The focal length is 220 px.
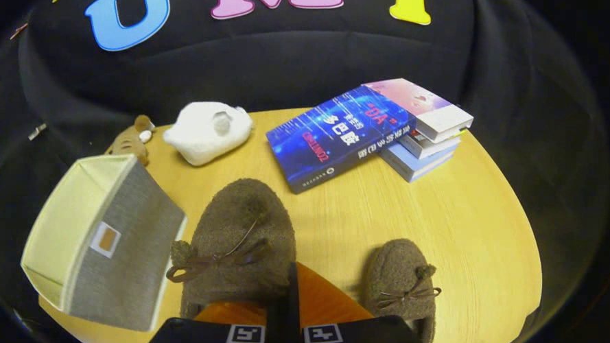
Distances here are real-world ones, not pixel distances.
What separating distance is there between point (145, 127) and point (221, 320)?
2.285 feet

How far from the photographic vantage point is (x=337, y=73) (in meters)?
0.616

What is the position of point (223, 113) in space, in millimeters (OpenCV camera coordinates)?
(-149, -124, 384)

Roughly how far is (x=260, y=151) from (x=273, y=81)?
287 millimetres

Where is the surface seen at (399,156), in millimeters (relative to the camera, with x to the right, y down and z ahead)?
(176, -33, 393)

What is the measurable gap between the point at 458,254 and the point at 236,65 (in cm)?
71.1

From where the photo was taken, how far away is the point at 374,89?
1.582 feet

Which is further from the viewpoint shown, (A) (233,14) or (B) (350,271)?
(A) (233,14)

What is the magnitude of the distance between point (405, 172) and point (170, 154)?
0.534 metres

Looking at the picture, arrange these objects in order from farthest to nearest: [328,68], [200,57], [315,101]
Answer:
[315,101]
[328,68]
[200,57]

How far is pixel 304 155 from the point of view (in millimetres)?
391

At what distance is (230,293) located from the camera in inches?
3.64

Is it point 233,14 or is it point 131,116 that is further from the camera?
point 131,116

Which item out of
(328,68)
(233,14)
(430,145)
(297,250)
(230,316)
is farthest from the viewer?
(328,68)

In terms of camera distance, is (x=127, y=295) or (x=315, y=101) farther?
(x=315, y=101)

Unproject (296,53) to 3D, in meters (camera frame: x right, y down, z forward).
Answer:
(-0.016, -0.380, 0.550)

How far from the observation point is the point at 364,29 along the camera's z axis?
50.8 centimetres

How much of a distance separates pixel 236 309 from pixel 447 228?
349 millimetres

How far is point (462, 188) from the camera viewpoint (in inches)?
14.12

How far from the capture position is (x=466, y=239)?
28.5cm

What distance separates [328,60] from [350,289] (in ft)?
2.089

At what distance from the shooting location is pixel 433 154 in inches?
15.31

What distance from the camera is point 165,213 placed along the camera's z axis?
291 millimetres
